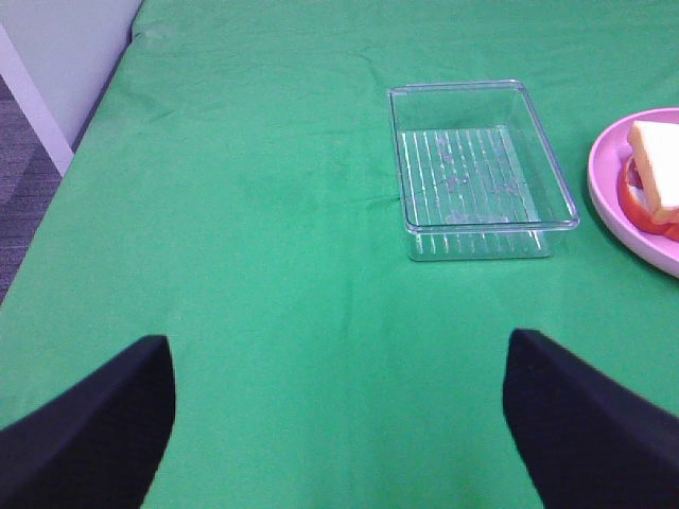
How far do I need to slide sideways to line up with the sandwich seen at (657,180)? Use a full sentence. I need to move sideways to line up with the sandwich seen at (657,180), and the move is 0.260 m to the right.
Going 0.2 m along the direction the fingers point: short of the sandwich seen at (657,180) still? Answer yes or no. Yes
